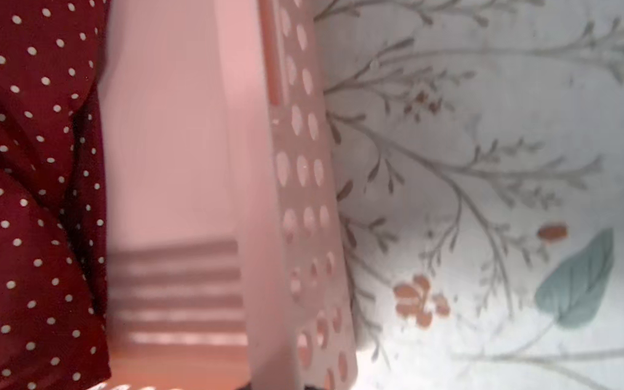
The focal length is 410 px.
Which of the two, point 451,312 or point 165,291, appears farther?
point 165,291

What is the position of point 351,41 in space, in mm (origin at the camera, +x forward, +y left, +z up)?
(169, -16, 59)

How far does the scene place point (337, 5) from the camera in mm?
170

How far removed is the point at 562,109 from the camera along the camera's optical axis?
5.65 inches

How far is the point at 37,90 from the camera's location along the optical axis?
0.651 feet

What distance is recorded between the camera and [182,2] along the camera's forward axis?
0.623ft

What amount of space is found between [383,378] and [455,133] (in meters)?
0.093

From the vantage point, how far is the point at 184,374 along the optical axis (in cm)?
19.2

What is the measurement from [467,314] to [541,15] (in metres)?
0.101

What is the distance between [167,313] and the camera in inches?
7.82

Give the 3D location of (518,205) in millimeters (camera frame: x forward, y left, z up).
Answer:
(149, -72, -3)

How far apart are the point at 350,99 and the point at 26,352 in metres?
0.175

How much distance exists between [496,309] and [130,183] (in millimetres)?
171

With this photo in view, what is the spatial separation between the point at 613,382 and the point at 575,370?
0.034 ft

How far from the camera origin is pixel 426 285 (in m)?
0.162

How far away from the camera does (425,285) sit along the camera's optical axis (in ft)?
0.530

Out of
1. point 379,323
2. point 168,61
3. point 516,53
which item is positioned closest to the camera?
point 516,53

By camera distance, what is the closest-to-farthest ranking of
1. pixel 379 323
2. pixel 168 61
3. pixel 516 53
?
pixel 516 53, pixel 379 323, pixel 168 61

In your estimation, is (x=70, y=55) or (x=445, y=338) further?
(x=70, y=55)

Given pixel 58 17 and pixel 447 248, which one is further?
pixel 58 17

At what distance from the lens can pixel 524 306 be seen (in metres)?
0.150

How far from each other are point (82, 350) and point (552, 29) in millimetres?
230

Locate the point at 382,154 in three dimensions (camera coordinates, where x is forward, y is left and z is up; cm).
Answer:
(16.6, -2.8, 1.5)
